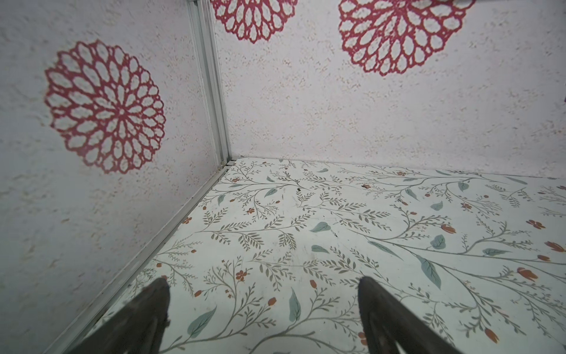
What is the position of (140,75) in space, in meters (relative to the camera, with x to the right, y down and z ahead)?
(-0.203, -0.151, 0.323)

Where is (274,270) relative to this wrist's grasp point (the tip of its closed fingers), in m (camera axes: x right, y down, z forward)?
(0.011, 0.059, 0.150)

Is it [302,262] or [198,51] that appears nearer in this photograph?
[302,262]

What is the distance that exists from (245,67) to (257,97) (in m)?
0.068

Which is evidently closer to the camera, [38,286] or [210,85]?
[38,286]

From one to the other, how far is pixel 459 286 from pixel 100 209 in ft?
1.481

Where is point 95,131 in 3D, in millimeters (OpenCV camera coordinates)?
(-229, -55, 267)

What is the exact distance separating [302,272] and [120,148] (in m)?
0.309

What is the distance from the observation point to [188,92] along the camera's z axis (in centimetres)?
43.8

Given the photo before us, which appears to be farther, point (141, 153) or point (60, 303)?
point (141, 153)

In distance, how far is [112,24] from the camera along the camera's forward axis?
0.274m

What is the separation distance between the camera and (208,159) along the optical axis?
53.1cm

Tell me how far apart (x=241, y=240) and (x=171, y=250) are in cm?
9.8

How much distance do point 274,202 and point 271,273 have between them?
13.2 centimetres

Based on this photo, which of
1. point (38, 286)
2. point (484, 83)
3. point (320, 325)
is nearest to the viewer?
point (320, 325)

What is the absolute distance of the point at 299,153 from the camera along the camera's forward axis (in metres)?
0.522

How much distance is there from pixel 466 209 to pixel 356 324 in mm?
265

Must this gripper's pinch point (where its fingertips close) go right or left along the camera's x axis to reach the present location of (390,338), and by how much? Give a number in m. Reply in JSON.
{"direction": "right", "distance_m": 0.050}

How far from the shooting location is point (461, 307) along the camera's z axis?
196 millimetres

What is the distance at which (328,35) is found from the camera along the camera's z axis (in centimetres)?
39.5

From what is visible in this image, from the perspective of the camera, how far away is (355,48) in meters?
0.392

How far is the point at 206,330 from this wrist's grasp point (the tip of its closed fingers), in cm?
14.8

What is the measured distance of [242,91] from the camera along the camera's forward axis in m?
0.493

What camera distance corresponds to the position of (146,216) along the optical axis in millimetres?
357

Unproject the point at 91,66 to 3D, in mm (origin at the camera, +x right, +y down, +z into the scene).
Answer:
(-225, -131, 255)

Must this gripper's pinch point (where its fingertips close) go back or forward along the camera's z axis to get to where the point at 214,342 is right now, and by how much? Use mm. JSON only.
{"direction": "forward", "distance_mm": 92}

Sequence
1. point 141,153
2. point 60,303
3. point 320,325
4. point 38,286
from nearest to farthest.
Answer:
point 320,325, point 38,286, point 60,303, point 141,153
